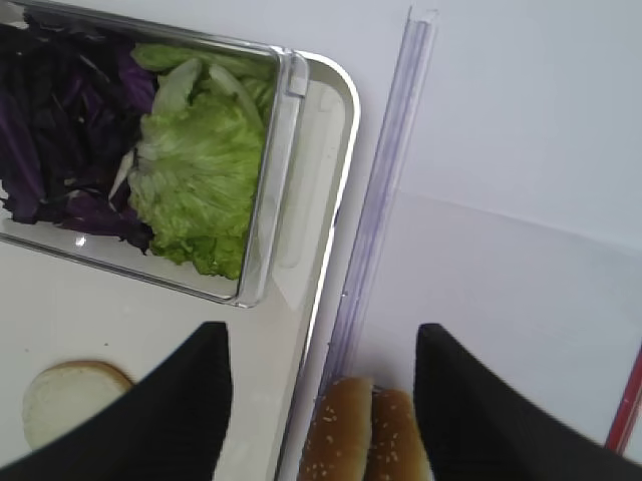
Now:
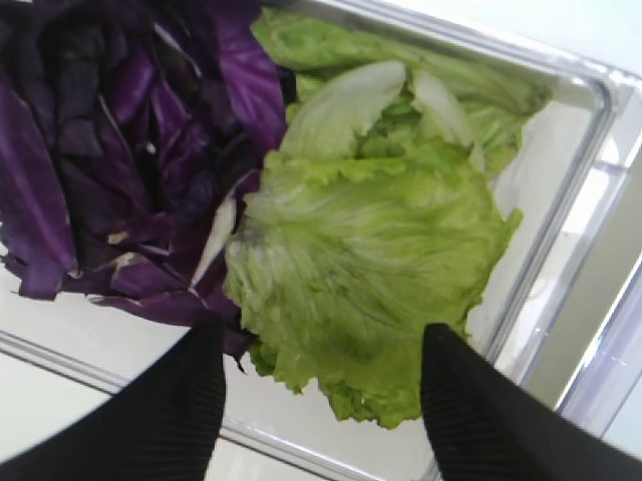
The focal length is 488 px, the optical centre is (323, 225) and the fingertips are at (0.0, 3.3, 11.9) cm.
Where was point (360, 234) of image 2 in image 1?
[198, 157]
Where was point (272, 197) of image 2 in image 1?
[151, 143]
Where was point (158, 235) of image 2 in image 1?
[93, 181]
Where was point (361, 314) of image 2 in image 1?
[202, 202]
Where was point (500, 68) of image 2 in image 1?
[250, 57]
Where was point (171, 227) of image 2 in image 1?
[98, 171]
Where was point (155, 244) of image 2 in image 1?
[91, 186]
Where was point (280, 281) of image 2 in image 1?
[158, 191]
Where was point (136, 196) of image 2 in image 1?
[77, 151]
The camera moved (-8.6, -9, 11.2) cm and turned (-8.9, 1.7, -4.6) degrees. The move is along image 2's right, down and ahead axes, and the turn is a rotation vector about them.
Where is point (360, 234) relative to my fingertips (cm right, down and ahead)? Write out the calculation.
In image 1: (198, 157)
Lens distortion: small
With the camera's turn undone = (198, 157) rotated by (8.9, -1.7, 4.6) degrees = (187, 65)
Disparity in x = 187 - 360 = -173 px
Pixels from centre = 187 - 323 = -136 px
Depth = (focal length * move right - pixels from centre * move ahead) / disparity = (488 * (-8.6) - (-136) * 11.2) / (-173) = (-4196.8 - (-1523.2)) / (-173) = -2673.6 / (-173) = 15.5 cm
Right of the camera = (x - centre x) * depth / focal length = (360 - 323) * 15.5 / 488 = 1.2 cm
Down from the camera = (y - centre y) * depth / focal length = (234 - 225) * 15.5 / 488 = 0.3 cm
From the fingertips = (right, down, depth) - fingertips = (1.2, 0.3, 15.5) - (0.0, 3.3, 11.9) = (1.2, -3.0, 3.6) cm
Between the fingers? no
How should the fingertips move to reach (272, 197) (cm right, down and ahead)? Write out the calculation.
In image 1: (151, 143)
Lens distortion: small
With the camera's turn undone = (151, 143) rotated by (8.9, -1.7, 4.6) degrees = (138, 46)
Disparity in y = 46 - 197 = -151 px
Pixels from centre = 46 - 225 = -179 px
Depth = (focal length * move down - pixels from centre * move ahead) / disparity = (488 * (-9) - (-179) * 11.2) / (-151) = (-4392 - (-2004.8)) / (-151) = -2387.2 / (-151) = 15.8 cm
Right of the camera = (x - centre x) * depth / focal length = (272 - 323) * 15.8 / 488 = -1.7 cm
Down from the camera = (y - centre y) * depth / focal length = (197 - 225) * 15.8 / 488 = -0.9 cm
From the fingertips = (right, down, depth) - fingertips = (-1.7, -0.9, 15.8) - (0.0, 3.3, 11.9) = (-1.7, -4.2, 3.9) cm
Between the fingers? no
